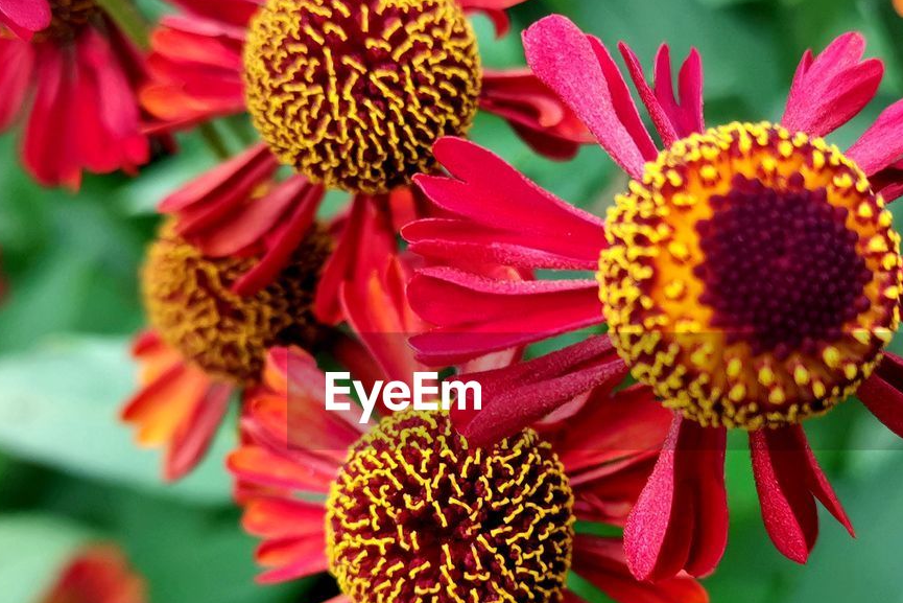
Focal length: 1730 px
Q: Jaw opening for the yellow pollen dome at column 751, row 277? (in cm)
A: To grasp the yellow pollen dome at column 751, row 277, the gripper must open about 1.9 centimetres.
Q: Along the viewing direction, how far away is the orange-red flower at column 449, row 537? (in cm)
A: The orange-red flower at column 449, row 537 has a depth from the camera of 12.1 centimetres.
Q: Kindly provide the distance between the green leaf at column 47, row 415 and the orange-red flower at column 449, row 537. (in cm)
A: The orange-red flower at column 449, row 537 lies at a distance from the green leaf at column 47, row 415 of about 7.6 centimetres.
Q: please estimate depth for the green leaf at column 47, row 415
(in cm)
A: By my estimate, the green leaf at column 47, row 415 is 18.3 centimetres from the camera.
Q: Say the depth of the yellow pollen dome at column 751, row 277. (in cm)
A: The depth of the yellow pollen dome at column 751, row 277 is 10.5 centimetres.
